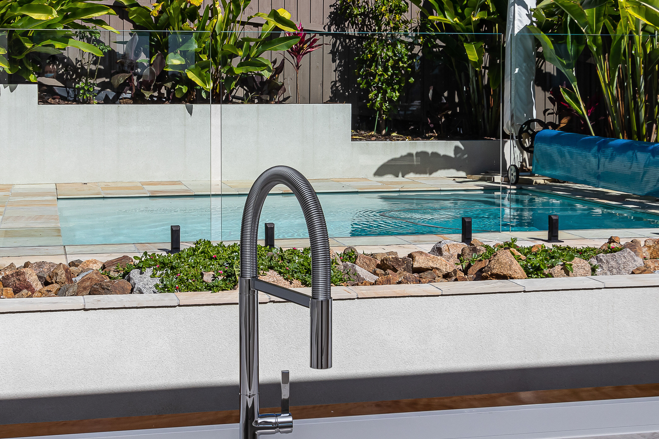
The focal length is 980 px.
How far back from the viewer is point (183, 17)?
5926 mm

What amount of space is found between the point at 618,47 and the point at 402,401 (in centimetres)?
444

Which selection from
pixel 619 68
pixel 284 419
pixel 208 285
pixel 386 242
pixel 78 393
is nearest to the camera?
pixel 284 419

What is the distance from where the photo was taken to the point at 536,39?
228 inches

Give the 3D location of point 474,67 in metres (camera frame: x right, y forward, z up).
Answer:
(0.76, 5.17, 0.80)

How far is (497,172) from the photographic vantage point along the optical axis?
200 inches

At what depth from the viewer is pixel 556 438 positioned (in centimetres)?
149

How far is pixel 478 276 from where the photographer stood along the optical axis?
4.28 m

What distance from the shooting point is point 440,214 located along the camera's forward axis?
501 cm

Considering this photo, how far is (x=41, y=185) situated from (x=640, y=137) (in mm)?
3353

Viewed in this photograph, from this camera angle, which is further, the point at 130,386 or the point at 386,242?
the point at 386,242

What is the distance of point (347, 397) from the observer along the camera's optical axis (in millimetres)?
3343

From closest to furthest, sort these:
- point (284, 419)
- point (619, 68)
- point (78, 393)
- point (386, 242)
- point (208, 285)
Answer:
1. point (284, 419)
2. point (78, 393)
3. point (208, 285)
4. point (386, 242)
5. point (619, 68)

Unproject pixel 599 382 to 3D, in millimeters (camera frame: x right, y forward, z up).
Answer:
(979, 3592, -594)

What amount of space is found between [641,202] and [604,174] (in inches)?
9.8

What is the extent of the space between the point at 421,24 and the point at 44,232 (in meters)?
5.02

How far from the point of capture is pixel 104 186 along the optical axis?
162 inches

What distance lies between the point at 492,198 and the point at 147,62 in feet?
6.21

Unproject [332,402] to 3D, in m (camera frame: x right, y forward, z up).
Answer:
(0.01, 3.42, -0.64)

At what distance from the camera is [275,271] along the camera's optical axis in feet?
13.4

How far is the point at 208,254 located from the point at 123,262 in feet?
1.45

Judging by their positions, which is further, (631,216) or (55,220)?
(631,216)

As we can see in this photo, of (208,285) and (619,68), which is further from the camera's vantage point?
(619,68)
